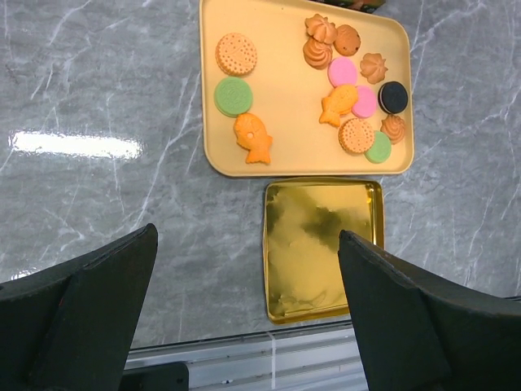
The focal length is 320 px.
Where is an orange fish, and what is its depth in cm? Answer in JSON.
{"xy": [254, 138], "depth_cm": 36.6}
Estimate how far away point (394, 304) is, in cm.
8.8
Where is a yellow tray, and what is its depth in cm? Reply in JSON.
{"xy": [308, 211], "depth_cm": 40.7}
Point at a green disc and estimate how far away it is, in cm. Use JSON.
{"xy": [234, 97], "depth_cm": 36.4}
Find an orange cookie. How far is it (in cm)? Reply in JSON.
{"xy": [236, 52], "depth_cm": 36.2}
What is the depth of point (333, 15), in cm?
42.1
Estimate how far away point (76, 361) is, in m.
0.085
